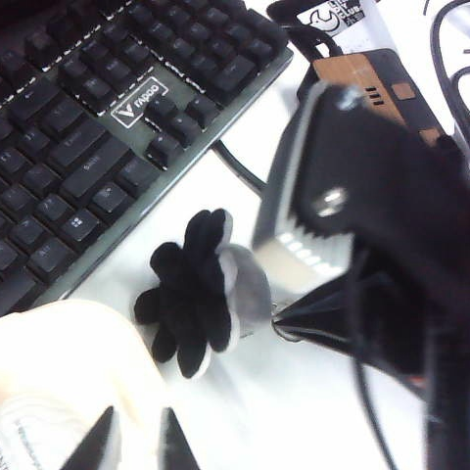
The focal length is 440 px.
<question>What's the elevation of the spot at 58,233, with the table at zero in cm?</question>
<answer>Around 3.8 cm</answer>
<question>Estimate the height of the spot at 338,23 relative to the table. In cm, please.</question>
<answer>Around 0.0 cm</answer>
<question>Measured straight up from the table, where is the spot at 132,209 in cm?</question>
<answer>Around 2.8 cm</answer>
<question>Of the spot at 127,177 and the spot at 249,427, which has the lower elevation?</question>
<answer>The spot at 249,427</answer>
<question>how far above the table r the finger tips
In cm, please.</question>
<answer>Around 17.0 cm</answer>
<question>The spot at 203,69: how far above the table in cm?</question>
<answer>Around 4.3 cm</answer>
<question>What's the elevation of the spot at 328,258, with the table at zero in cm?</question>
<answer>Around 15.9 cm</answer>
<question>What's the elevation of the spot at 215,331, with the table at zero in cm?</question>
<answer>Around 6.2 cm</answer>
